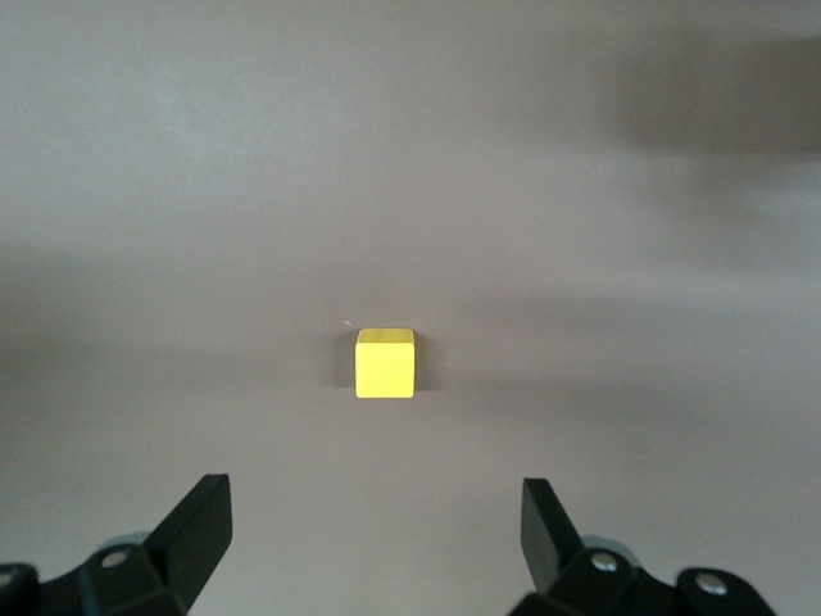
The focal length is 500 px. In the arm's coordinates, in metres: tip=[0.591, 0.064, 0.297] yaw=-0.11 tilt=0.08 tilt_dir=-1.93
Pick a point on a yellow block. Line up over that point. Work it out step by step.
Yellow block: pixel (382, 349)
Where the gripper would land: (404, 312)
Offset right in the picture ≈ -0.019 m
Offset up in the picture ≈ -0.022 m
Picture right, in the arm's axes = (cos(yaw), sin(yaw)) = (cos(-0.11), sin(-0.11)) = (0.994, -0.110)
Picture up, in the arm's axes = (-sin(yaw), cos(yaw)) = (0.110, 0.994)
Move = offset right * picture right + offset up * picture up = -0.019 * (0.994, -0.110) + (-0.022) * (0.110, 0.994) = (-0.021, -0.020) m
Target = tip + move = (0.591, 0.064) + (-0.021, -0.020) = (0.570, 0.044) m
Distance to move = sqrt((-0.021)^2 + (-0.020)^2) = 0.029 m
Already lined up (within 0.02 m)? 0.029 >= 0.02, so no
